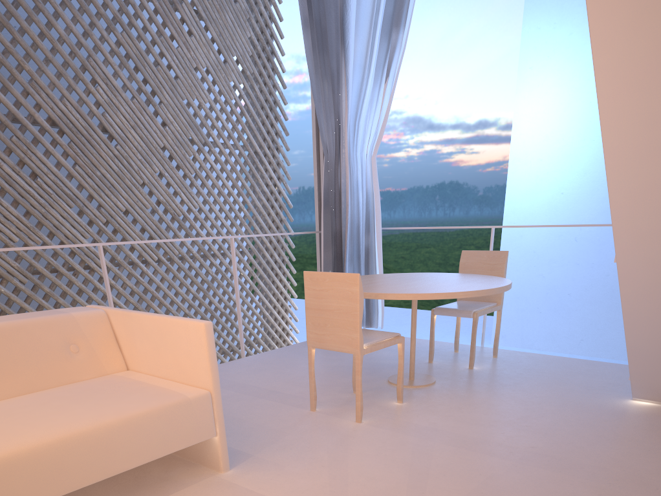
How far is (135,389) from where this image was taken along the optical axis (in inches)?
44.4

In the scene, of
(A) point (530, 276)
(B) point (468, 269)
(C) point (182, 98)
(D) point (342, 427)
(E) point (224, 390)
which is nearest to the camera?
(D) point (342, 427)

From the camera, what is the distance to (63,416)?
3.15 ft

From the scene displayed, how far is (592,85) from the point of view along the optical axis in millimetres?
7991

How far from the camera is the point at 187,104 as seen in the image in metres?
4.42

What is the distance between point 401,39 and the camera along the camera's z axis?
8.17 ft

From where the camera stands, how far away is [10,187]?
321 cm

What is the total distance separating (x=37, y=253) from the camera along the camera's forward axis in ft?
10.8

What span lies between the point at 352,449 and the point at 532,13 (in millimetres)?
8324

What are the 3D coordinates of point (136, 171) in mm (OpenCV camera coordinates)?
(-1262, -451, 3923)

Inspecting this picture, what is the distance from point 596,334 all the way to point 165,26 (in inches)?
256

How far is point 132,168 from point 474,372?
2.82 meters

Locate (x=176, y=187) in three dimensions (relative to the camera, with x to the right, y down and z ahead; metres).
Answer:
(-1.08, -0.39, 4.19)

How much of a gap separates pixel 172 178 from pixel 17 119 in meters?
1.01

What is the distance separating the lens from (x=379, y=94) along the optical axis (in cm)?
257

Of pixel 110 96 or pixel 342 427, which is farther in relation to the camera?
pixel 110 96

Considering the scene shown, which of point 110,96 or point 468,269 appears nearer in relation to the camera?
point 468,269

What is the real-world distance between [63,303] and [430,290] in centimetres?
259

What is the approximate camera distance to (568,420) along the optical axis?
1.44 metres

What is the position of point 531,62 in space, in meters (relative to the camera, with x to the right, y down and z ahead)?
(2.66, -2.25, 8.49)

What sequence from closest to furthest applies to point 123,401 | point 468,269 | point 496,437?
1. point 123,401
2. point 496,437
3. point 468,269

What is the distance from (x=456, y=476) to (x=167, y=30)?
5.30 meters

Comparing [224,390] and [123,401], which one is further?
[224,390]
